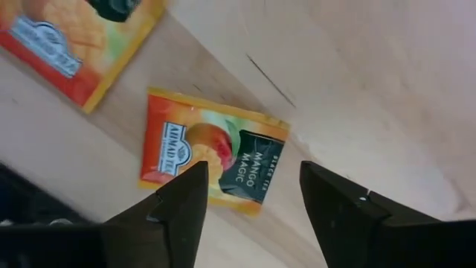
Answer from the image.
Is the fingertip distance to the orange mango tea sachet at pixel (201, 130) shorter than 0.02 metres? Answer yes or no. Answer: no
